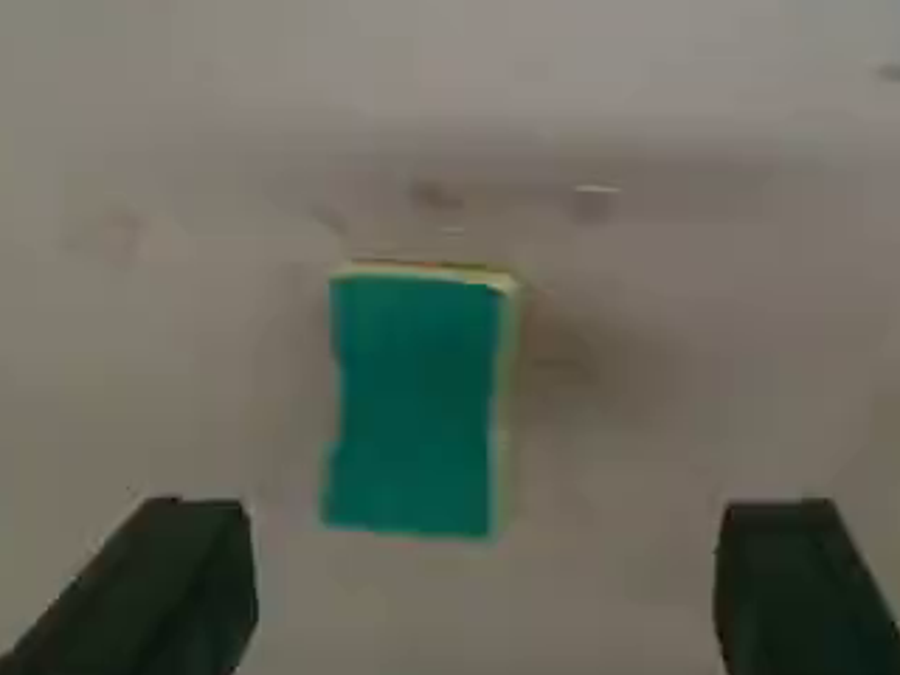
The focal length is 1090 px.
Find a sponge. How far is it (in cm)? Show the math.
Position in the image: (426, 333)
Endpoints: (410, 531), (428, 265)
Size in pixels = √((428 − 410)² + (531 − 265)²) = 267 px
Physical size ≈ 10.3 cm
Distance = focal length × physical size / size in pixels = 1090 × 10.3 / 267 = 42.0 cm
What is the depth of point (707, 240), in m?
0.427
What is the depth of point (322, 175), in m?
0.428
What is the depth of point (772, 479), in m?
0.442
